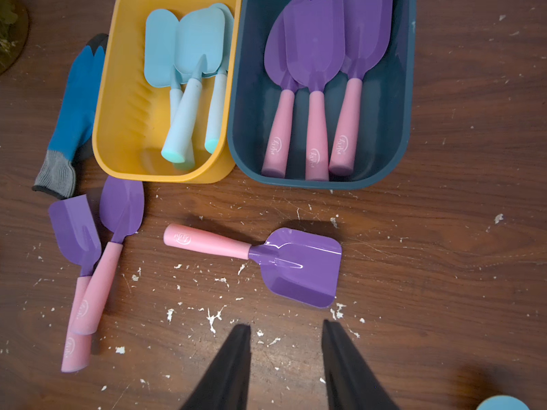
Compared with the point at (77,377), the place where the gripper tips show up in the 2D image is higher.
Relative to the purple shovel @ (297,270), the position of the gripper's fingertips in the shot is lower.
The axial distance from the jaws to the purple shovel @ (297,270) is 134 mm.
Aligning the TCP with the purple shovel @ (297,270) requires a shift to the right.
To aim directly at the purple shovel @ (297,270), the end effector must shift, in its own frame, down.
